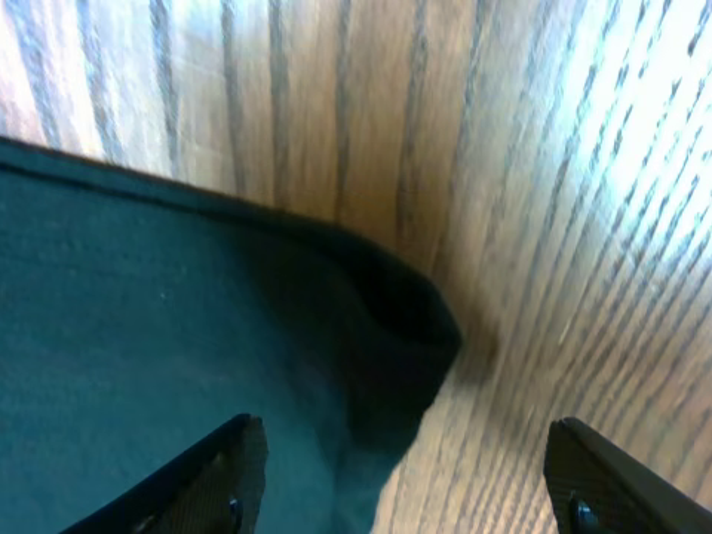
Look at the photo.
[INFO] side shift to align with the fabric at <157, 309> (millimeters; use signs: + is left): +54
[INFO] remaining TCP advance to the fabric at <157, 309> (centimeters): 2
